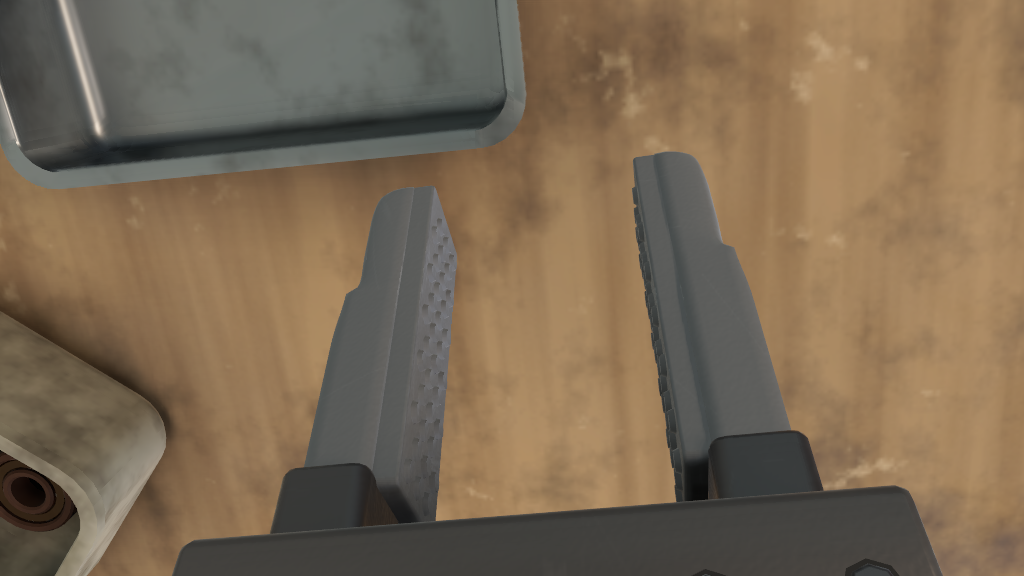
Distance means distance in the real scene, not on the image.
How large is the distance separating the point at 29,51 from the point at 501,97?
4.88 inches

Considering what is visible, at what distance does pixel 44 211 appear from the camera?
0.236 m

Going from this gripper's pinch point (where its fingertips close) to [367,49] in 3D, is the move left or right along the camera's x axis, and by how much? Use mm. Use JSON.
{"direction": "left", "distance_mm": 44}

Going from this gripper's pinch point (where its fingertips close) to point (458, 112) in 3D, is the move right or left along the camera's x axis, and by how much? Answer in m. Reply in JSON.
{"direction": "left", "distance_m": 0.019}

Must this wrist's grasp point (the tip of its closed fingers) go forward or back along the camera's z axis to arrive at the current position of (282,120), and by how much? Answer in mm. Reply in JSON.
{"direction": "forward", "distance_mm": 88}

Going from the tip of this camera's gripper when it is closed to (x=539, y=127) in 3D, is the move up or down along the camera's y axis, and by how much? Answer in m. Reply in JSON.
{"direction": "up", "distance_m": 0.032}

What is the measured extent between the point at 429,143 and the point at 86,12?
4.34 inches

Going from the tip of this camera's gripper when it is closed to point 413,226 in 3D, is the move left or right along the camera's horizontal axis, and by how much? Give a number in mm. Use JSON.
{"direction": "left", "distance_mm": 20}

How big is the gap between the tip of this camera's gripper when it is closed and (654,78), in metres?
0.097

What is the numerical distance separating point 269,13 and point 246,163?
0.157 ft

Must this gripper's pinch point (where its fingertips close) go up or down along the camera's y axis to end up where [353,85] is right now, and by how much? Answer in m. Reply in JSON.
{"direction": "up", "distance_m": 0.043}

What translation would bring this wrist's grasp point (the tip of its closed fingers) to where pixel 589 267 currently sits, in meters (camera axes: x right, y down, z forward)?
(0.019, 0.007, 0.099)

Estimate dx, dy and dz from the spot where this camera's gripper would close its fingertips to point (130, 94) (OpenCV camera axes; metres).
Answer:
(-0.114, -0.042, 0.089)

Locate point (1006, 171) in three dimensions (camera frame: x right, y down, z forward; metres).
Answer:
(0.137, -0.032, 0.210)

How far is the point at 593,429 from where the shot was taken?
0.247 meters

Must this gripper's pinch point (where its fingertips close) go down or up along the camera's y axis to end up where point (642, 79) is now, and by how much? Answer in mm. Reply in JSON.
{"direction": "up", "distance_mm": 44}

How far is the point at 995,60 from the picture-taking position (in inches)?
7.91

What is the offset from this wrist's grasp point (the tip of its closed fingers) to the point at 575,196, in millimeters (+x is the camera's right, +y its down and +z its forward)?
(14, -13, 92)

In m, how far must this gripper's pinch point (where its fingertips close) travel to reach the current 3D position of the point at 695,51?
0.102

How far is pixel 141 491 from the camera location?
0.883ft
